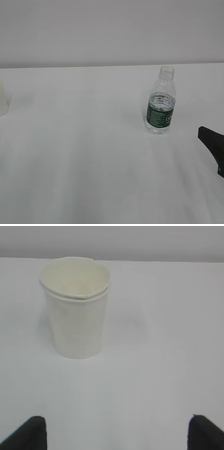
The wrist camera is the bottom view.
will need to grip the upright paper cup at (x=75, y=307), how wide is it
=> 5.5 cm
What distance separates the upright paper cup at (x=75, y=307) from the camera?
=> 26.6 cm
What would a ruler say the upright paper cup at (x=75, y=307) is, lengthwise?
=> 10.5 cm
